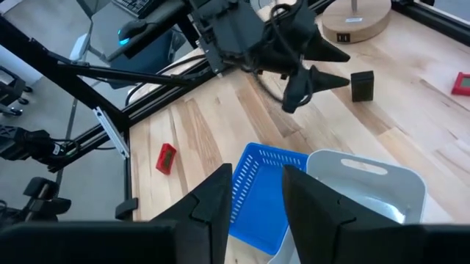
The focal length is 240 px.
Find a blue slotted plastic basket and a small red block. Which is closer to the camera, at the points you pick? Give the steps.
Blue slotted plastic basket: at (258, 217), depth ≈ 40.4 cm
Small red block: at (167, 155), depth ≈ 53.9 cm
Depths: 40.4 < 53.9
Closer: blue slotted plastic basket
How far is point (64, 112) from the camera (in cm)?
291.8
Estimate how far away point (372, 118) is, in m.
0.419
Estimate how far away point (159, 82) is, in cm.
62.3
